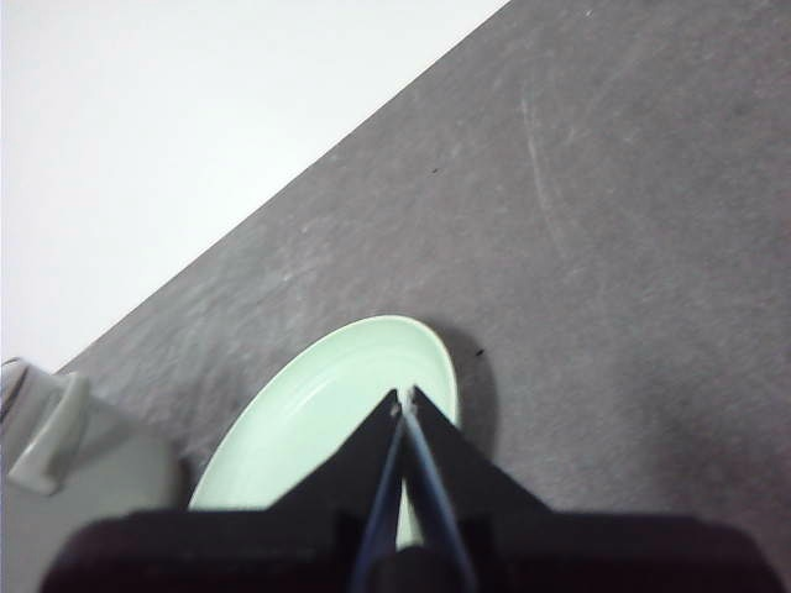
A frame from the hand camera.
Which gripper side, right or left, should face the steamer for a sideways push, as the camera sees it?
left

Which way should the steamer slide to reach the farther side edge of the photo, right or left?
right

